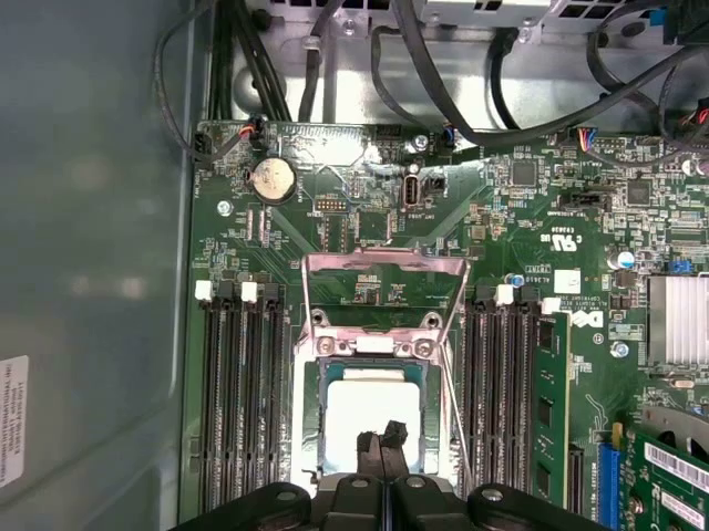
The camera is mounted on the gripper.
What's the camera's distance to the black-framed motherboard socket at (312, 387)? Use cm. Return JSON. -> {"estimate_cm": 21.1}
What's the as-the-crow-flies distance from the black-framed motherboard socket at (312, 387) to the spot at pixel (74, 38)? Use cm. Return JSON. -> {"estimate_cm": 16.2}
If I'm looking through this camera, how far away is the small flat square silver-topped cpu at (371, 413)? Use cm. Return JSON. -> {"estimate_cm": 20.4}
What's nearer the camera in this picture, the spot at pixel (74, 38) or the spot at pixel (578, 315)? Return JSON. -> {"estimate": "spot at pixel (74, 38)"}
